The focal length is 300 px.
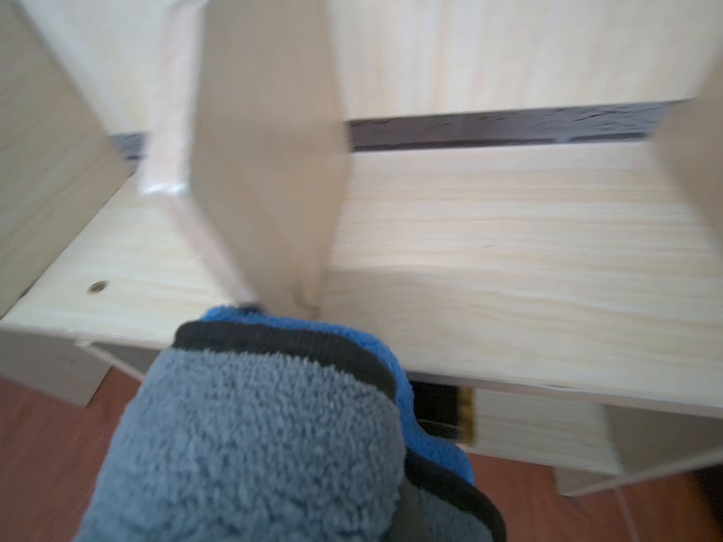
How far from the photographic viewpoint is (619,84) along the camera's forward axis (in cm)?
15.8

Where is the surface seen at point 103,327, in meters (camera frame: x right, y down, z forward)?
(-0.142, 0.029, 0.166)

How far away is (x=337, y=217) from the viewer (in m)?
0.197

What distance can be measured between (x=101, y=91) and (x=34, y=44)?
36 mm

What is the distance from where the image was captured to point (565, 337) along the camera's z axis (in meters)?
0.141

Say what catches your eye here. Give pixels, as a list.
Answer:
- cloth (256, 431)

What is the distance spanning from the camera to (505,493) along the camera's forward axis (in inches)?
11.73

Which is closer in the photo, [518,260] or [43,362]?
[518,260]

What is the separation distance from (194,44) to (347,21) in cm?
10.8

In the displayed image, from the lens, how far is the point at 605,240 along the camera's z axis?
0.167m

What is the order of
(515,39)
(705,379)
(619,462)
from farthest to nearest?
(619,462) → (515,39) → (705,379)

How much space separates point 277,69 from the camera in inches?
4.27

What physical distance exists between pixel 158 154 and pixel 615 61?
203 mm

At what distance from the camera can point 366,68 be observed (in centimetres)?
16.6

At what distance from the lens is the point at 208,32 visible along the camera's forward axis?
7.5 cm

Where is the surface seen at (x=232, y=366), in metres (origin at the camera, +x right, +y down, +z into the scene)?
(-0.026, 0.018, 0.062)

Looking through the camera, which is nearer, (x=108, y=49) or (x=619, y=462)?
(x=108, y=49)

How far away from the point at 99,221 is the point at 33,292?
5.8cm
